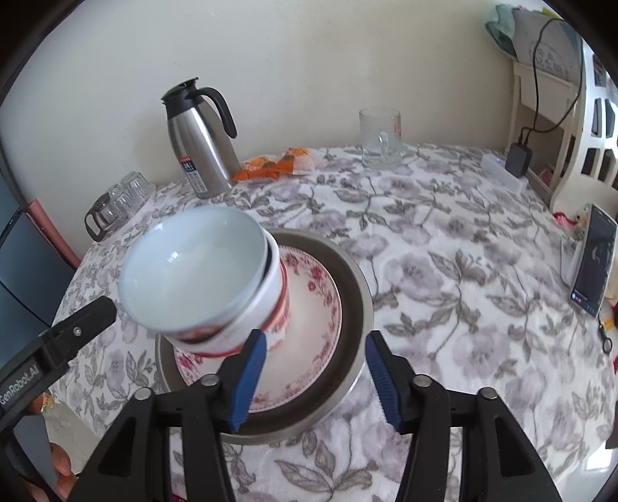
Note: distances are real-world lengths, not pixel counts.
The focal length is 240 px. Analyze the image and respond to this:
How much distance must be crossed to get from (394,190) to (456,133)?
0.342 metres

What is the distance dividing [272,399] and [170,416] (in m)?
0.127

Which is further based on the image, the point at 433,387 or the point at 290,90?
the point at 290,90

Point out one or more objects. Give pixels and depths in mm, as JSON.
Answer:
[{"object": "pink-flowered white plate", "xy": [321, 305], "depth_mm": 231}, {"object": "wide steel basin", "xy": [353, 270], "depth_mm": 221}, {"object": "grey-flowered white cloth", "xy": [444, 247], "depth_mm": 287}]

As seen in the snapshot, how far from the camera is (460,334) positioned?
0.715ft

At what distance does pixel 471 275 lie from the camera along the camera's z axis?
0.830ft

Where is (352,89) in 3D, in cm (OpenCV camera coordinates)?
(9.2, -42.9, 43.1)

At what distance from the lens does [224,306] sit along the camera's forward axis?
0.120 m

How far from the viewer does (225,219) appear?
18.0 cm

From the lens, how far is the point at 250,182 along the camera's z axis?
1.572 ft

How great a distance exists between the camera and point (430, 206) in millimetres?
338

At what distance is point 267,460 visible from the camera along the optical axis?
17.7 cm

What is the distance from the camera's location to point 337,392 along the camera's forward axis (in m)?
0.158

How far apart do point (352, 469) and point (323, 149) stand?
600 mm

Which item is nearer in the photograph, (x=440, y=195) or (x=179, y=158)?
(x=440, y=195)

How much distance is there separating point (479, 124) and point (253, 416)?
0.757 metres

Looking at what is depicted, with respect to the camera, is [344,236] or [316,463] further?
[344,236]

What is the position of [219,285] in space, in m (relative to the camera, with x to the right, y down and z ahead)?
(-0.066, 0.009, 0.157)
